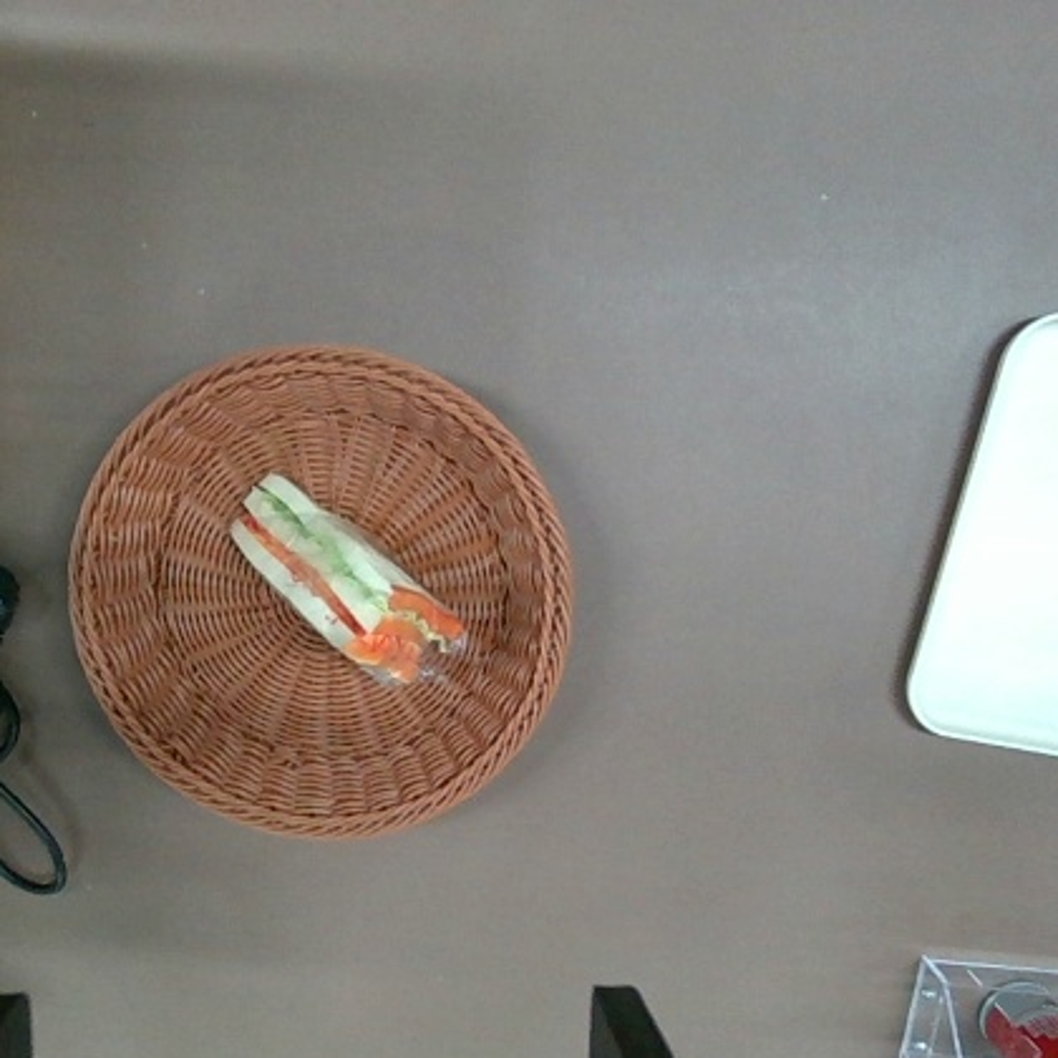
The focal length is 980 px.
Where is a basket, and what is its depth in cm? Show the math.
Position in the image: (222, 691)
Edges: (71, 593), (570, 593)
Span in the image = 570 - 71 = 499 px
Physical span ≈ 29.0 cm
Depth = focal length · physical span / span in the image = 980 · 29.0 / 499 = 57.0 cm
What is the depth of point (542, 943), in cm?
66.2
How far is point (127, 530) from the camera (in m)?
0.577
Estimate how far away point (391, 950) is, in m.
0.663
